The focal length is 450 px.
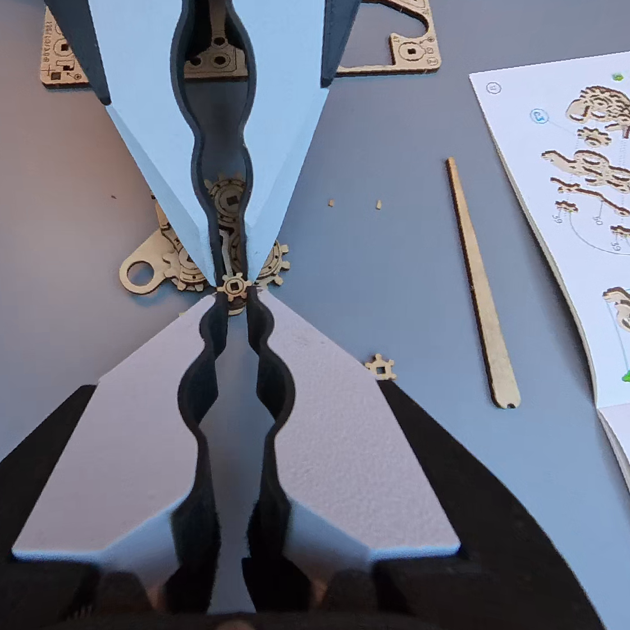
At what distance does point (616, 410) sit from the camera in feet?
0.594

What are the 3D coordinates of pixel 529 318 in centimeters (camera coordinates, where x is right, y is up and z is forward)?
(7.9, -0.2, 19.0)

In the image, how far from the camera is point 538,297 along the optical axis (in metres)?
0.193

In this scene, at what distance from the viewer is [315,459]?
7.8 centimetres

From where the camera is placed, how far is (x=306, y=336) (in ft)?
0.364

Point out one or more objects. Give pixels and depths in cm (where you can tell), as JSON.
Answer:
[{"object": "punched-out parts sheet", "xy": [397, 18], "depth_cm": 23.1}, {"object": "small wooden cog", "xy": [234, 287]}, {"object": "assembly", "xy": [205, 263], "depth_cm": 14.8}]

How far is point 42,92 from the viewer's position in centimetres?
19.0

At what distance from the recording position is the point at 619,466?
17.5 cm

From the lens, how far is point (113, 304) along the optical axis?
0.165 meters

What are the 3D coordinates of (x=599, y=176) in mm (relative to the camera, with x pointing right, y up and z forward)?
(113, 56, 213)

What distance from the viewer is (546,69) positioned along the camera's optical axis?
0.760 feet
